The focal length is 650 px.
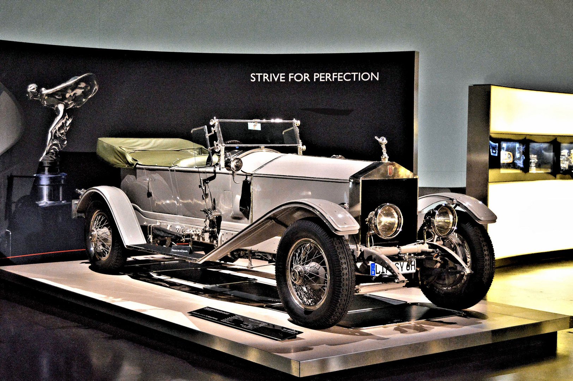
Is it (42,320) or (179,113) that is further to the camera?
(179,113)

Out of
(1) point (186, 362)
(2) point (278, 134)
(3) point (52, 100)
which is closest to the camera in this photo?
(1) point (186, 362)

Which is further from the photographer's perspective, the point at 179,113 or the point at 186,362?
the point at 179,113

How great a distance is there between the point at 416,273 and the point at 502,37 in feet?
16.1

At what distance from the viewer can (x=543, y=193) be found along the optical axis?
8125 millimetres

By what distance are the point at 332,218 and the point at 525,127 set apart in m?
4.64

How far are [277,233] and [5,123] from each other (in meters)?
3.84

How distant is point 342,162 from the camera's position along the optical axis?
4848 millimetres

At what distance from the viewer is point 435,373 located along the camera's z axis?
12.5ft

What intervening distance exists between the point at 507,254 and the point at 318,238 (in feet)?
14.6

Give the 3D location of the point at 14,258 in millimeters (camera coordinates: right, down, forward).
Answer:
(-3013, 756, 7223)

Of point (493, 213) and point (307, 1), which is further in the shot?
point (307, 1)

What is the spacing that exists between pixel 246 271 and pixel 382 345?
2.91 m

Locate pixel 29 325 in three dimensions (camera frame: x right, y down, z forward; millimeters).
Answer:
(-1919, 1009, 4879)

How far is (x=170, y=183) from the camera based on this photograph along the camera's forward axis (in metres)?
6.07

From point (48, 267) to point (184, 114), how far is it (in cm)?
244

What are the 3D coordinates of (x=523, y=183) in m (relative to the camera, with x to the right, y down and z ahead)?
(2.84, -0.09, 7.82)

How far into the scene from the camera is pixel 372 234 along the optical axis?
15.0 feet

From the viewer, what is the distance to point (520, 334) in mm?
4328

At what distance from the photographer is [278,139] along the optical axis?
593 centimetres

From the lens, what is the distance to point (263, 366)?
3789 millimetres

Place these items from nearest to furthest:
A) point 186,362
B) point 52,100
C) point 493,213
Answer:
point 186,362, point 493,213, point 52,100

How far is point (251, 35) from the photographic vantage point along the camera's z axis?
28.1ft
